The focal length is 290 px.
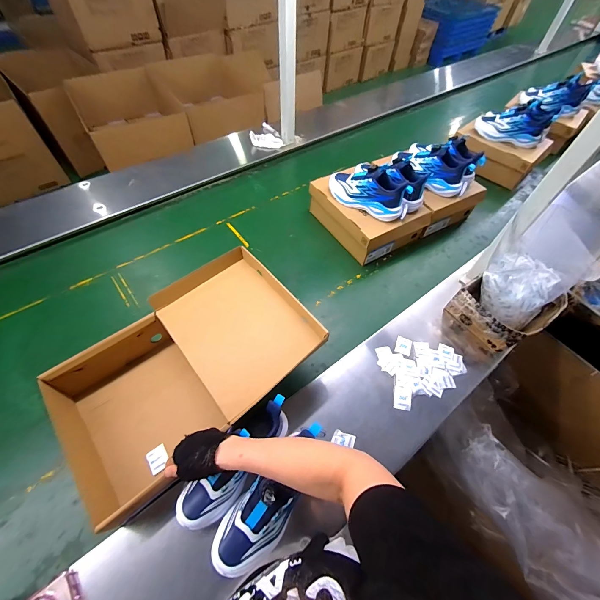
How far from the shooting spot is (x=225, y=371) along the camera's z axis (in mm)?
596

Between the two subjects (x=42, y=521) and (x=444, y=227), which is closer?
(x=42, y=521)

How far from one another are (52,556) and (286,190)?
1.10 m

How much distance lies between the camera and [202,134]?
174.5 cm

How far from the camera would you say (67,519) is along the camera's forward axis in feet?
1.70

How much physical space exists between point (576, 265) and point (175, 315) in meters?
0.87

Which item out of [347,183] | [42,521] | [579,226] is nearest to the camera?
[42,521]

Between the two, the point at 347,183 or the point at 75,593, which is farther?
the point at 347,183

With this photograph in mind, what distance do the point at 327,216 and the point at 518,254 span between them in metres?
0.52

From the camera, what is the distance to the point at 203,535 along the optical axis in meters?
0.49

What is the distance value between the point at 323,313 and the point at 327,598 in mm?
595

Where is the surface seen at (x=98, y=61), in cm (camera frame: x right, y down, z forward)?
(-132.7, -156.9, 189.4)

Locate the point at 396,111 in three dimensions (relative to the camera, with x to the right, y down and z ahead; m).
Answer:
(0.518, -1.012, 1.542)

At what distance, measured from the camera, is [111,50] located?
6.228 ft

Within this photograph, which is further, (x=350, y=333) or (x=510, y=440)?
(x=510, y=440)

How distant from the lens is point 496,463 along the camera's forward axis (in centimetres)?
65.8

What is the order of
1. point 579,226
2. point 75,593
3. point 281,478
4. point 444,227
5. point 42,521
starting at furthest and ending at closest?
1. point 579,226
2. point 444,227
3. point 42,521
4. point 75,593
5. point 281,478

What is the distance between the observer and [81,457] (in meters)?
0.57

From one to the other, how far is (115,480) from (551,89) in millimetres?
1984

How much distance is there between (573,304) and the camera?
31.80 inches

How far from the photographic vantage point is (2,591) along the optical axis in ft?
1.54

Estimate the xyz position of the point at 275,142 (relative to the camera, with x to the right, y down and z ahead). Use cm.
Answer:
(-9.8, -63.5, 115.9)

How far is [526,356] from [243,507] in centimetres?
101.6
